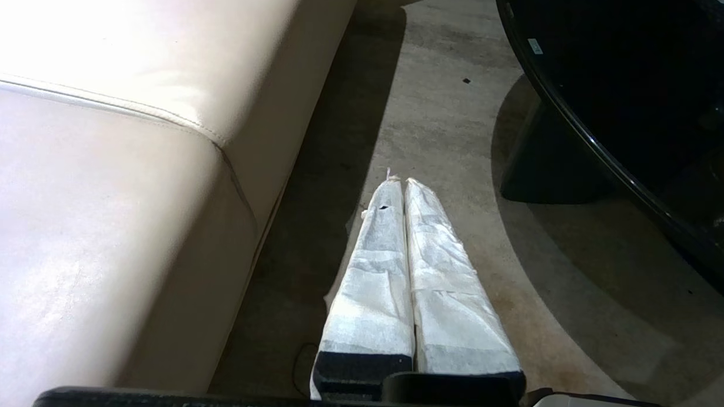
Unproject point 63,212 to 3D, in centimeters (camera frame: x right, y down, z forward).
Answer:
(-23.2, 0.7, 29.5)

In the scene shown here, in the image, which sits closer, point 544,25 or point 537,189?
point 544,25

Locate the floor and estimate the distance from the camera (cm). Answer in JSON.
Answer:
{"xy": [448, 111], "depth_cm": 94.4}

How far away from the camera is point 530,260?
0.766 meters

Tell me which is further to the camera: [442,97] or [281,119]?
[442,97]

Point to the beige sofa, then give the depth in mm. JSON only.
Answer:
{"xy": [106, 170], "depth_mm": 316}

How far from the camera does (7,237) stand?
11.08 inches

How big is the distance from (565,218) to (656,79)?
0.455m

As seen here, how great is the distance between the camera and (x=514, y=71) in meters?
1.025

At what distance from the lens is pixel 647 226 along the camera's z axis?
81.9 cm

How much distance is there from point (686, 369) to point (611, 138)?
601mm

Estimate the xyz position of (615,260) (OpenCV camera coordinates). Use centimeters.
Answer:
(52.8, 12.0, 77.8)

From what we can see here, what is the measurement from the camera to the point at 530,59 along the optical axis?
1.360 ft

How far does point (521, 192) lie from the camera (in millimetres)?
788

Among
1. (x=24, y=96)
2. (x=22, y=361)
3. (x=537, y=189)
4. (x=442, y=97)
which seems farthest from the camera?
(x=442, y=97)

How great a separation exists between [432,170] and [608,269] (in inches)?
16.33

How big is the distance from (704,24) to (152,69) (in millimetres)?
643

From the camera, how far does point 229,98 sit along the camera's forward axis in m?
0.371

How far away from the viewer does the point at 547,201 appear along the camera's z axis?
2.686ft
